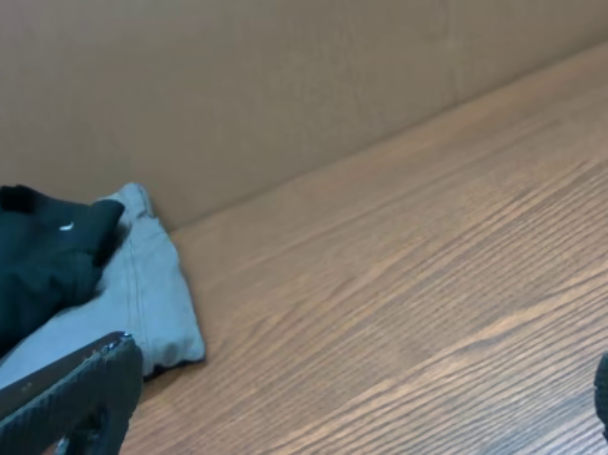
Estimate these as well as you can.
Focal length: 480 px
How should the gripper move laterally to line up with the black garment seen at (5,260): to the right or to the left?
A. left
B. right
A. left
Moving the grey-blue cloth seen at (139,305) toward the black garment seen at (5,260): is that a move to the left or to the right in this view?
A. right
B. left
B. left
